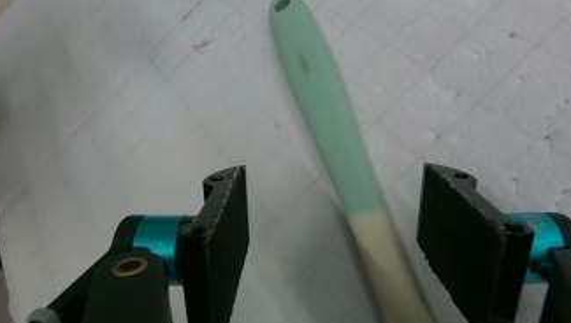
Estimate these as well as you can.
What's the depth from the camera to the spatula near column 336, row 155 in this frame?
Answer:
12.3 centimetres
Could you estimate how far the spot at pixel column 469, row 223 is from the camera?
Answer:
7.0 centimetres
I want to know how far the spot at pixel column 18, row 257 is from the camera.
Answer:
18.6 centimetres
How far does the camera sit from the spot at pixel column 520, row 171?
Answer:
10.1 centimetres
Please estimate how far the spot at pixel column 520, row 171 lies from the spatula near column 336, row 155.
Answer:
5.2 centimetres
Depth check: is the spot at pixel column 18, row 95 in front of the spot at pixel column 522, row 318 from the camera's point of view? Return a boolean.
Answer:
false
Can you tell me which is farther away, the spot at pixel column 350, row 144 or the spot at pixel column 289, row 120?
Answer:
the spot at pixel column 289, row 120
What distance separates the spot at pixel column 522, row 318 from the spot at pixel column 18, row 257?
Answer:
21.1 centimetres
